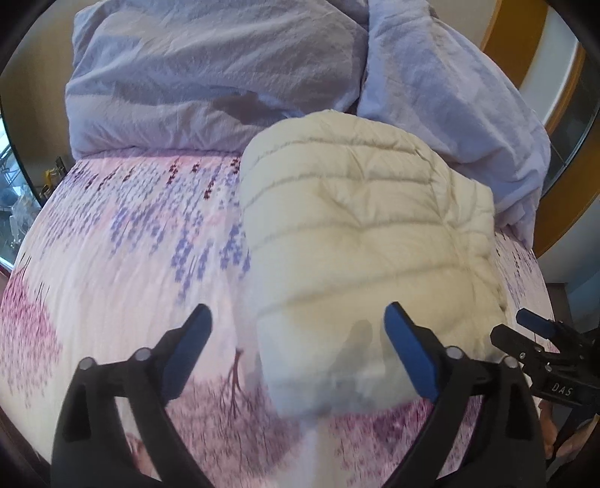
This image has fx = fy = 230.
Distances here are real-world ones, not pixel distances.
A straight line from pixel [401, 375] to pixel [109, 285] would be 291 mm long.
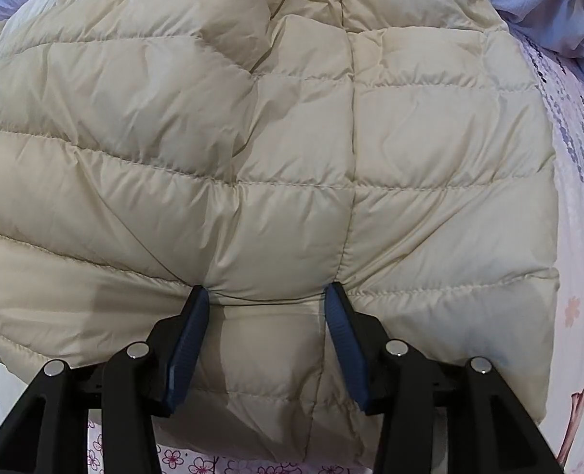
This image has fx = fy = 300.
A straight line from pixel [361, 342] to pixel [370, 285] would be 30 mm long.
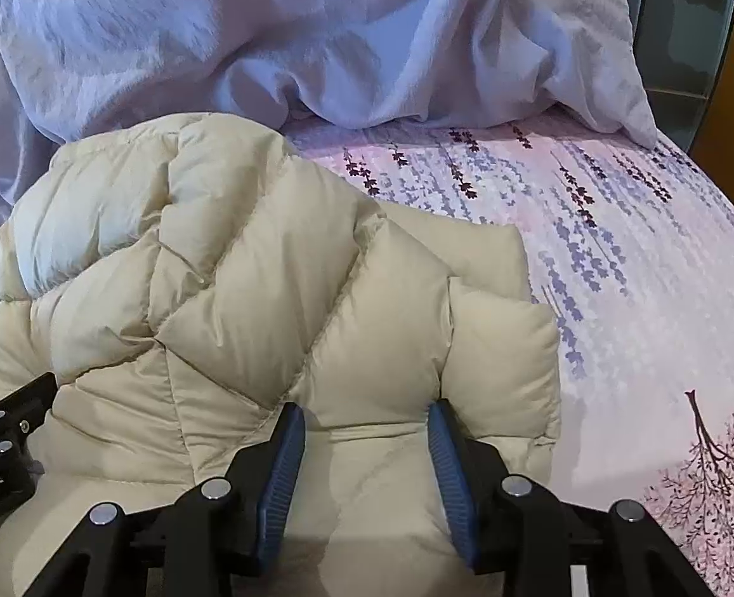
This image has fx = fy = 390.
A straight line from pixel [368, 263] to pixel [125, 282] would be 79 mm long.
